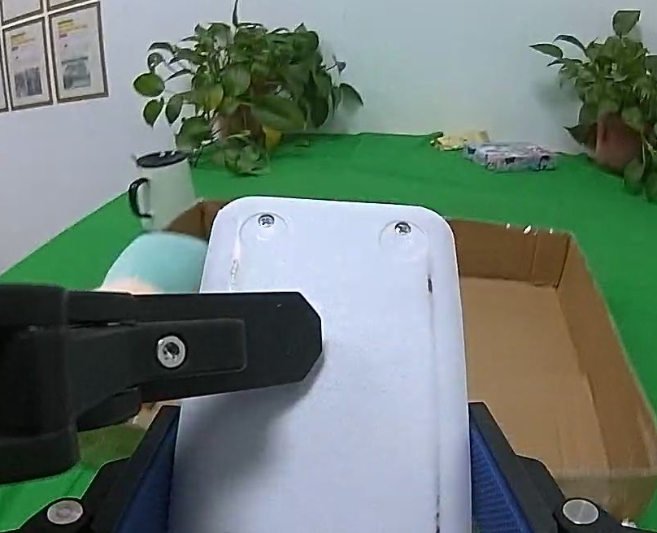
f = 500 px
Could you estimate how far point (10, 8) is from the camera?
(A) 399.3cm
(B) 196.9cm
(C) 280.4cm
(D) 138.3cm
=> D
Which one is farther, camera-wise: point (367, 244) or point (54, 270)?
(A) point (54, 270)
(B) point (367, 244)
=> A
Can you tell how far point (111, 261) is from the camera?
(A) 141.9cm
(B) 621.2cm
(C) 67.8cm
(D) 296.9cm
=> C
Report the depth value at point (284, 457).
(A) 11.2cm
(B) 5.1cm
(C) 2.3cm
=> A
